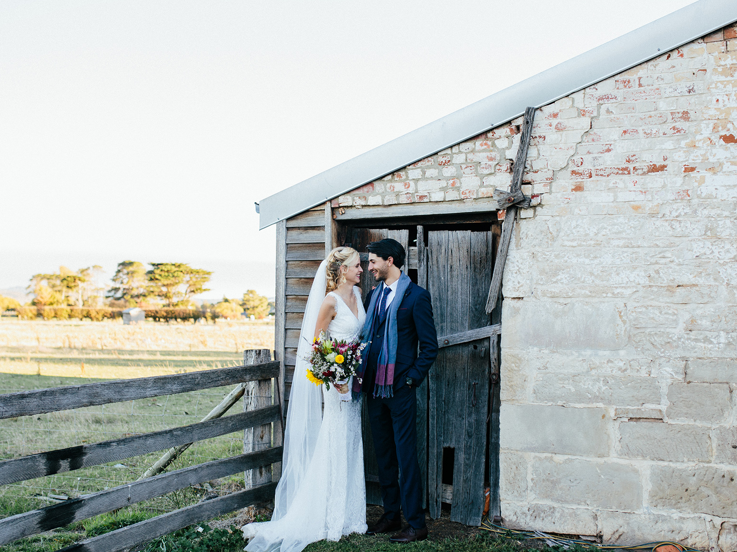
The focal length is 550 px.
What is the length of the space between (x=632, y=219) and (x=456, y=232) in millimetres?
1409

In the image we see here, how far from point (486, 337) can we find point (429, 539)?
167 centimetres

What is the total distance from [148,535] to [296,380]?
1540 mm

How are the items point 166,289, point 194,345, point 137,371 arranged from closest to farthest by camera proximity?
1. point 137,371
2. point 194,345
3. point 166,289

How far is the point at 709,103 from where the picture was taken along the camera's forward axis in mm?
4072

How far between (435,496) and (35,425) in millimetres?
6457

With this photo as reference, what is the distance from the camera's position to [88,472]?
20.2 ft

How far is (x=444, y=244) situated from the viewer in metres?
4.90

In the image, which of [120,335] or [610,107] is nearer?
[610,107]

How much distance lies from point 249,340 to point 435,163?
20807 mm

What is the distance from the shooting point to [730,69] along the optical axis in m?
4.05

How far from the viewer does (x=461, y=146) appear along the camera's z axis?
467cm

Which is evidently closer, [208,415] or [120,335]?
[208,415]

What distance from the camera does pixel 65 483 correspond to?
5740mm

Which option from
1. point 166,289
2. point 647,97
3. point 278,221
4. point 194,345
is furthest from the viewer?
point 166,289

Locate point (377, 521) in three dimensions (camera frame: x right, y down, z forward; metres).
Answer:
(0.07, 2.07, 4.58)

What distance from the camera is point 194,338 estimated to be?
25.3 m

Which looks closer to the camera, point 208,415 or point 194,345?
point 208,415

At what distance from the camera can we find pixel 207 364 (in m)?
15.7

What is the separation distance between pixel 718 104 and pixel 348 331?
3.22 meters

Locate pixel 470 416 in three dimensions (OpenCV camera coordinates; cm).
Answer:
(89, 122, 473)

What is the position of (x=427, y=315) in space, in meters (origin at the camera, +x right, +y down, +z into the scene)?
(0.45, 0.31, 4.25)

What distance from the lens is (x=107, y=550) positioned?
3429mm
